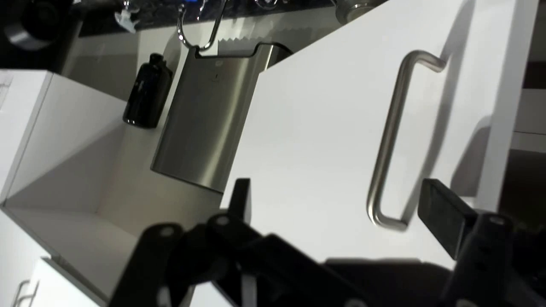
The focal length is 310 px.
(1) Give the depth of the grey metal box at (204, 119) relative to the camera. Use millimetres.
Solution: about 814 millimetres
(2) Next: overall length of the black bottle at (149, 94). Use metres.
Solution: about 0.305 metres
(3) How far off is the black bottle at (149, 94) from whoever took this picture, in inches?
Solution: about 47.9 inches
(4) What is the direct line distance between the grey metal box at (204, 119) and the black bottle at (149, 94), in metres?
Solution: about 0.526 metres
